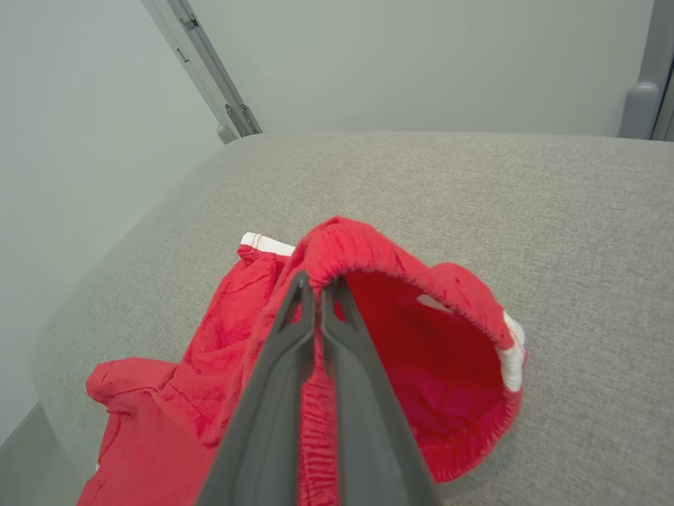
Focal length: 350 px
Say how far the spot at pixel (269, 228) is from the spot at pixel (628, 105).
A: 975 millimetres
B: 604 millimetres
C: 1575 millimetres
B
Find the distance between the spot at pixel (326, 122) and the spot at pixel (108, 312).
A: 1108 millimetres
B: 505 millimetres
C: 748 millimetres
C
Looking at this photo, what's the depth of the spot at pixel (518, 152)?
A: 2434 millimetres
B: 348 millimetres
C: 1272 millimetres
D: 665 millimetres
B
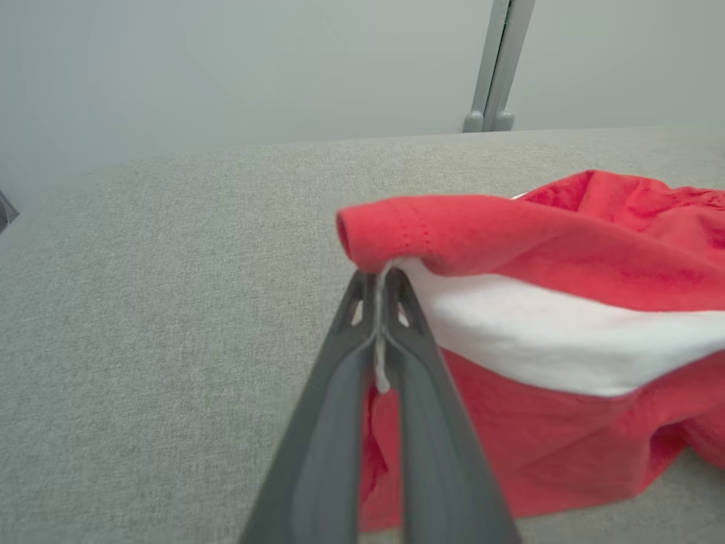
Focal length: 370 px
Say how far the spot at pixel (225, 498) is from the spot at pixel (261, 363).
A: 126 millimetres
B: 65 millimetres
B
Find the distance between the spot at pixel (150, 252) and the spot at pixel (402, 131).
A: 615 millimetres
B: 975 millimetres
A
Looking at this photo, what's the depth of the spot at pixel (261, 363)?
A: 206 millimetres
B: 879 millimetres
C: 425 millimetres
D: 1817 millimetres
A
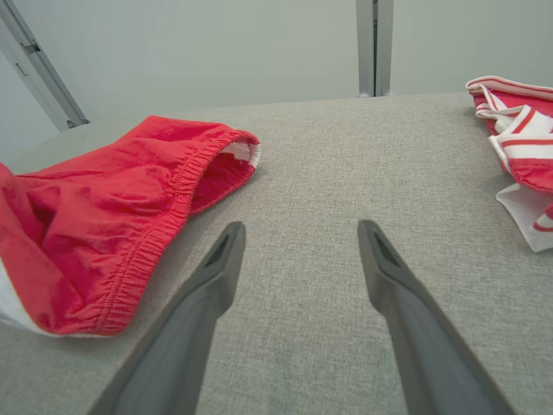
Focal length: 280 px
Say how far the metal post at (374, 45) is from the spot at pixel (59, 193).
A: 688 millimetres
B: 316 millimetres
A
Find the distance between the spot at pixel (205, 176) and the spot at pixel (2, 96).
A: 193 millimetres
B: 1995 millimetres
C: 420 millimetres
D: 915 millimetres
D
Looking at this photo, what's the depth of the shorts at (96, 214)?
A: 100 millimetres
B: 29 millimetres
C: 185 millimetres
D: 54 millimetres
C
